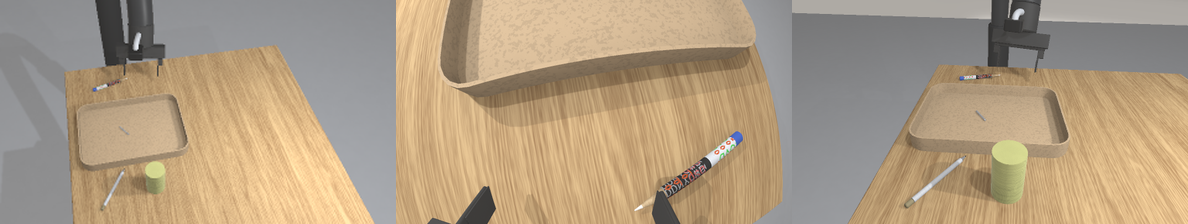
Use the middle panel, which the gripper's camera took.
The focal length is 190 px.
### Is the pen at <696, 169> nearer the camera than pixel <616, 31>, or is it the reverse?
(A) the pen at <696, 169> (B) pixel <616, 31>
(A)

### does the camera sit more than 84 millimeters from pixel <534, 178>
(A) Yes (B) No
(A)

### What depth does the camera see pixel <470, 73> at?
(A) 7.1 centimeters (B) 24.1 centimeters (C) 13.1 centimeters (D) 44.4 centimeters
(C)

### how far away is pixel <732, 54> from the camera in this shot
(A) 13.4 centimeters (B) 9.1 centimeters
(A)

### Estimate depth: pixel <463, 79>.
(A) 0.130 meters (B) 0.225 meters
(A)

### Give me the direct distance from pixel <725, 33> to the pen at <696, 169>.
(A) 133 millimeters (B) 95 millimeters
(A)

